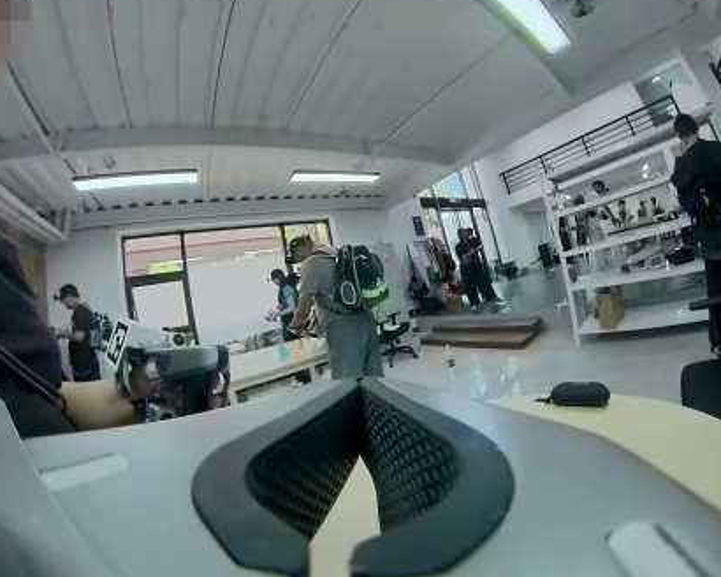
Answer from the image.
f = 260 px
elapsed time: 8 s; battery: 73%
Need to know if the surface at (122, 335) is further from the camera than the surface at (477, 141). nope
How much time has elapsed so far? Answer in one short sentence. 8 seconds have elapsed.
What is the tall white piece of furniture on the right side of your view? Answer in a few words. A shelving unit
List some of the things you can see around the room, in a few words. People, backpacks, tables, shelves, windows, ceiling lights
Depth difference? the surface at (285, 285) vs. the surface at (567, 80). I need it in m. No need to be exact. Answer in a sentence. Relative to the camera, the surface at (285, 285) is deeper than the surface at (567, 80) by 1.8 m.
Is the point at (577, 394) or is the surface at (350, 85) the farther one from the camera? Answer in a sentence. Of the point at (577, 394) and the surface at (350, 85), the camera is farther from the surface at (350, 85).
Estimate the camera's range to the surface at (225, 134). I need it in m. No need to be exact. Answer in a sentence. The range from the camera to the surface at (225, 134) is 2.1 m.
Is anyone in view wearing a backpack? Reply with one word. Yes
